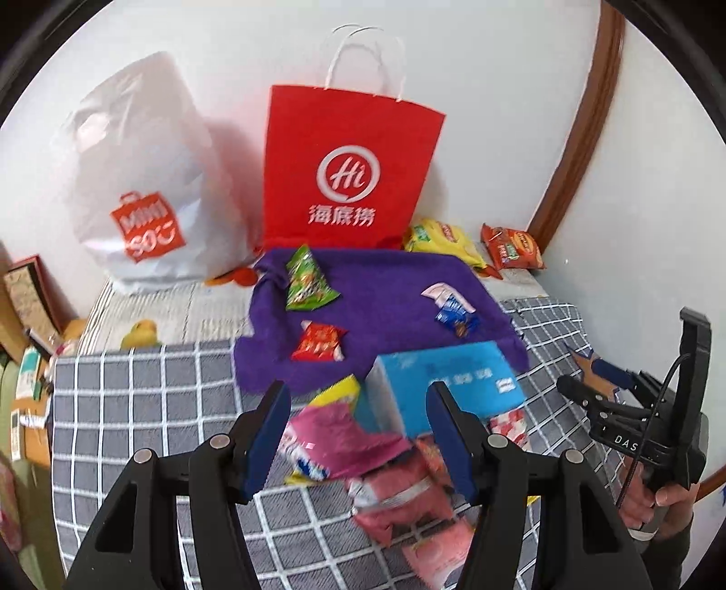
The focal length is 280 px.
At what distance from the camera does the white plastic bag at [145, 181] appear (m)?
0.213 m.
Estimate depth: the red paper bag at [349, 168]. (Unit: m)
0.335 m.
Which is nearer to us in this shot, point [379, 181] or point [368, 426]?
Point [368, 426].
I'd like the distance from the camera to point [262, 388]. (Unit: m)
0.261 m.
camera-to-point [527, 205] minus camera-to-point [324, 262] (m)?
0.178 m.
If you stretched a string from the red paper bag at [349, 168] straight to the purple towel at [385, 308], how long would it be (m)?
0.201 m.
